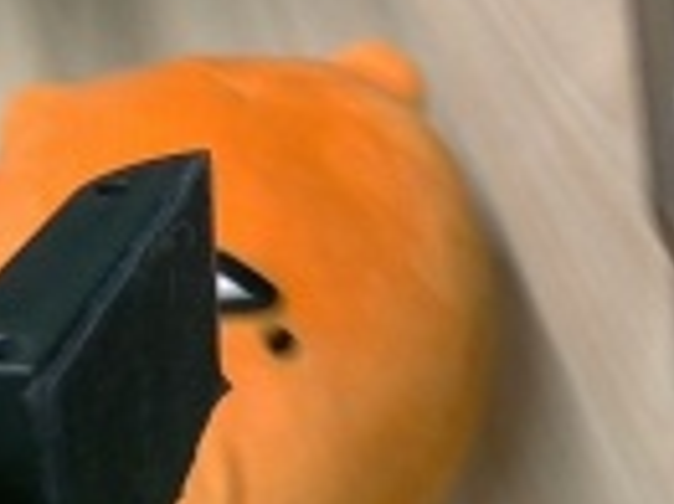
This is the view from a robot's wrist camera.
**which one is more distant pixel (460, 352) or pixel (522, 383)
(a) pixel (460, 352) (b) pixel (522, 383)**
b

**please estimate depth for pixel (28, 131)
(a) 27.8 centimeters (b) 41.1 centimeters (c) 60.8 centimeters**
a

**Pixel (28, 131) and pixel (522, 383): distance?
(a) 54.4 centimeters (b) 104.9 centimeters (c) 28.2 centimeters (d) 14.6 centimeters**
d

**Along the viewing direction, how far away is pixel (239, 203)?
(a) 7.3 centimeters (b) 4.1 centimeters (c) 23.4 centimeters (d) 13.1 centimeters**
c

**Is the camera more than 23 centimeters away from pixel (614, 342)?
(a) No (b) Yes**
b

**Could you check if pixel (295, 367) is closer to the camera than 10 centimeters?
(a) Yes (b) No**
b

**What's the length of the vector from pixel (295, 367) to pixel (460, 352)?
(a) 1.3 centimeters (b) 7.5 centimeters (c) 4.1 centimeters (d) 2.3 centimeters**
c

